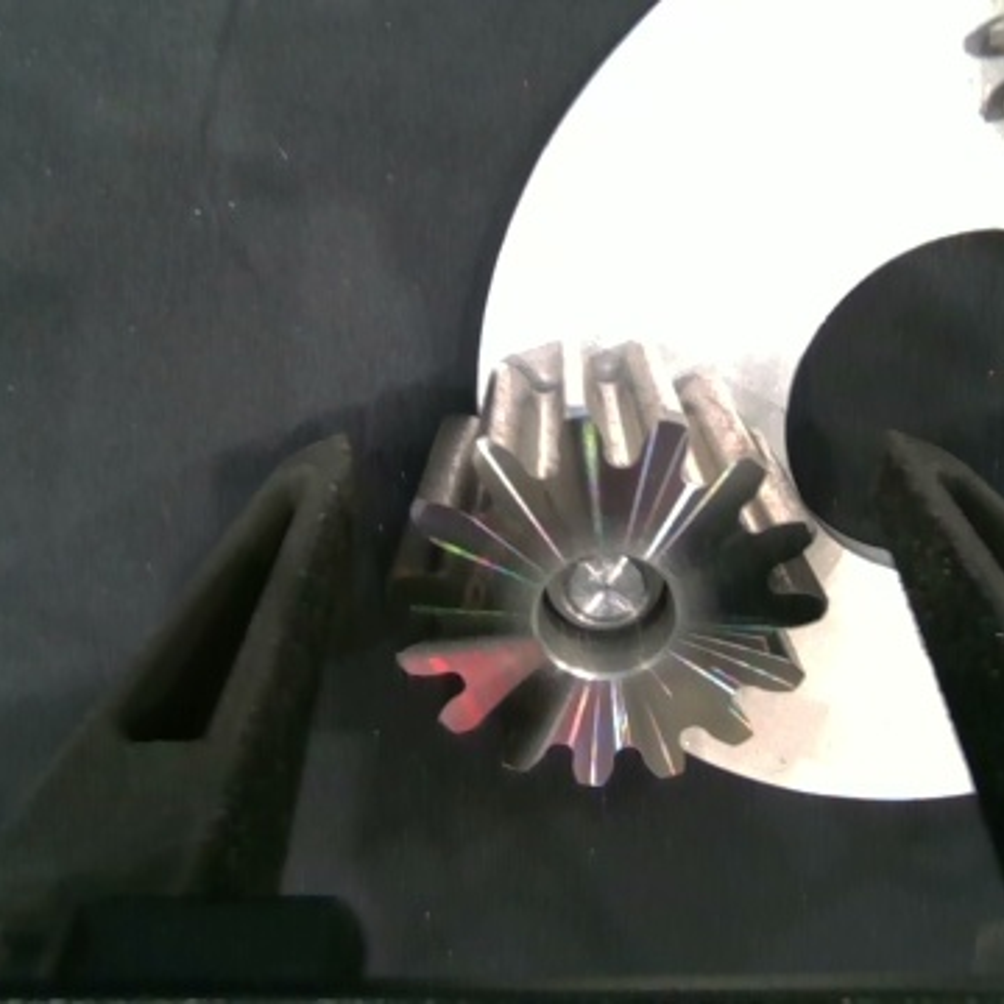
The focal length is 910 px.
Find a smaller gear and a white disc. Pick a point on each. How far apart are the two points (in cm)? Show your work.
Smaller gear: pixel (603, 573), depth ≈ 11.0 cm
White disc: pixel (776, 149), depth ≈ 11.7 cm
Offset in the image plane ≈ 5.9 cm
Depth offset = 11.7 - 11.0 = 0.7 cm
Distance = √(offset in the image plane² + depth offset²) = √(5.9² + 0.7²) = 5.9 cm
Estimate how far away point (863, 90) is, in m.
0.11
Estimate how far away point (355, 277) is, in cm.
12.9
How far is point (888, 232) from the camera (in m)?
0.12
